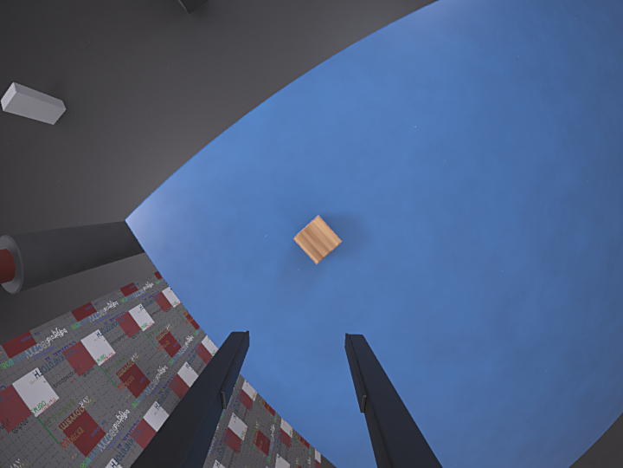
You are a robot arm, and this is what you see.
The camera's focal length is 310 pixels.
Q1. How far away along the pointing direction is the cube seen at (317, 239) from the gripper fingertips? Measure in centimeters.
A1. Around 19.1 centimeters forward.

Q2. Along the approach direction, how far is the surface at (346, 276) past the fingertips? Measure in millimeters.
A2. Still 222 millimeters.

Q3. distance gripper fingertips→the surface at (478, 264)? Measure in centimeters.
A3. Around 30.1 centimeters to the surface at (478, 264).

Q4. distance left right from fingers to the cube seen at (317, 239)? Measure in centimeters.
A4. 1.4 centimeters right, more or less.

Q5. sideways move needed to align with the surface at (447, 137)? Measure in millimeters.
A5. It comes to 161 millimeters right.

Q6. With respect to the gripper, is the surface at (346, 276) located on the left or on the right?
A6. I'm going with right.

